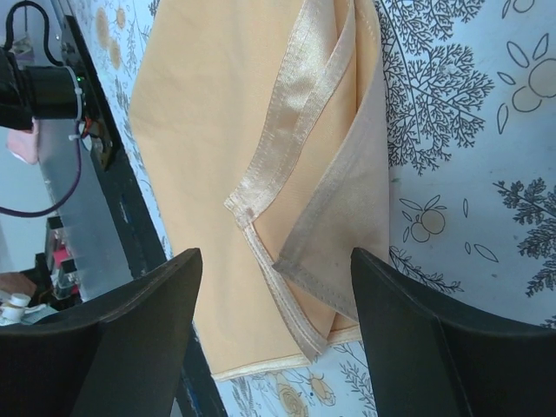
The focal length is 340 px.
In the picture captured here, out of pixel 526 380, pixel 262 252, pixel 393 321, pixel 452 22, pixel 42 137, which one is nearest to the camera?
pixel 526 380

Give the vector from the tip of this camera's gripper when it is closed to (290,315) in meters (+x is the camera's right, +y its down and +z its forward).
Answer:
(0.008, 0.036, 0.034)

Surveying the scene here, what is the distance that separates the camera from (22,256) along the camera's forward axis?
167.1cm

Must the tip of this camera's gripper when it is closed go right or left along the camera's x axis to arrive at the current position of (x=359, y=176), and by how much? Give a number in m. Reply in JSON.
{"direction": "right", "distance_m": 0.034}

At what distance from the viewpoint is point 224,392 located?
31.3 centimetres

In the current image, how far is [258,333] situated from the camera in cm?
24.1

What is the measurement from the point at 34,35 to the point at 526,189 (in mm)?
768

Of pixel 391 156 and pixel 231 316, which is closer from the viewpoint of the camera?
pixel 391 156

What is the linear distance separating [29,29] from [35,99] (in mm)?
351

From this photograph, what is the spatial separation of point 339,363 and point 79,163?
49.5 cm

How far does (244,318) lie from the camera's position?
0.250 metres

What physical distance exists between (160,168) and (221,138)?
0.102m

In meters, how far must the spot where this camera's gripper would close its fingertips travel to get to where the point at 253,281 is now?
0.089

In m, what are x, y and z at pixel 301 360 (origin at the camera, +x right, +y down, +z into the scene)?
(0.015, 0.091, 0.210)

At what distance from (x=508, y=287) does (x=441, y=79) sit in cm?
8.0

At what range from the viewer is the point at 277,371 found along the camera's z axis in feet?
0.795

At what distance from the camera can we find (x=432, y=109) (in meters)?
0.129

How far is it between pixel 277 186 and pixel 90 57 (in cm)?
36.4

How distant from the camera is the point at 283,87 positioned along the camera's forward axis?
154 millimetres

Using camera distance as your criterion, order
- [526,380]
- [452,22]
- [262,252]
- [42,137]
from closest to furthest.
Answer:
[526,380], [452,22], [262,252], [42,137]

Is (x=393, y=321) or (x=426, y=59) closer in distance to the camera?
(x=393, y=321)

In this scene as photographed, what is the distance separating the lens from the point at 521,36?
0.105 meters

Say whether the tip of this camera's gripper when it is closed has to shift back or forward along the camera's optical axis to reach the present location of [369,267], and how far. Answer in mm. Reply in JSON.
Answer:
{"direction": "back", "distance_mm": 28}

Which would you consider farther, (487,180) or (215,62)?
(215,62)

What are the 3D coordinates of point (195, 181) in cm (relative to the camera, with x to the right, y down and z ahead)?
(-6.5, -2.5, 27.0)

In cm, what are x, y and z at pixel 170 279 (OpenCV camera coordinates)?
(-3.4, 2.1, 10.8)

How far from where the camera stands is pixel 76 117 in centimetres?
42.5
